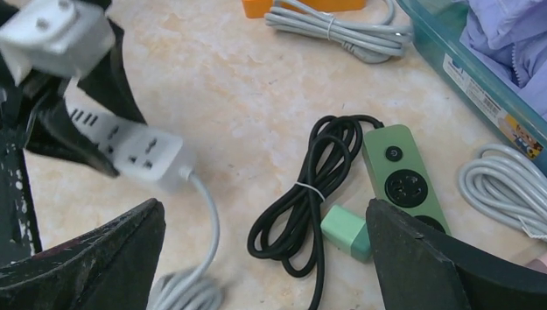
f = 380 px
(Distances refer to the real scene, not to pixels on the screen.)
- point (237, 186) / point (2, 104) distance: 364 millimeters
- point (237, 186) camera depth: 398 millimeters
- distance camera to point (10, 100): 284 millimeters
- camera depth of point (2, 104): 513 millimeters
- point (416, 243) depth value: 100 millimeters
